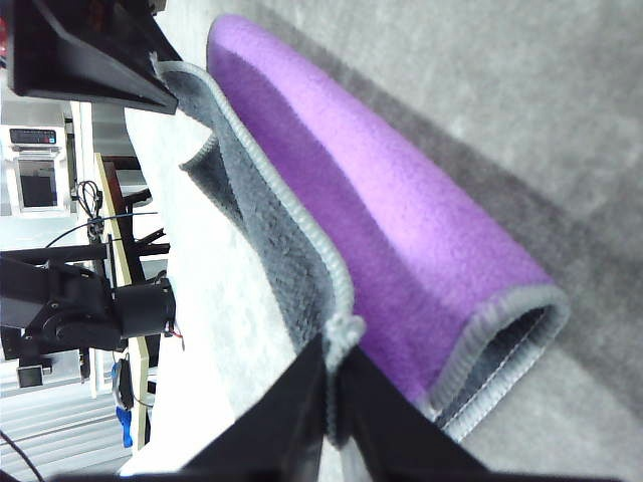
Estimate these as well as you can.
Prompt: Estimate how far from the lens the spot at x=545, y=434 is.
Response: I'd say 4.9 inches.

Prompt: How far from the camera would you say the spot at x=488, y=197 is?
Response: Around 5.3 inches.

Prompt: How much distance lies between the spot at x=352, y=69 and the spot at x=190, y=108, point to point?
Response: Best guess: 4.5 inches.

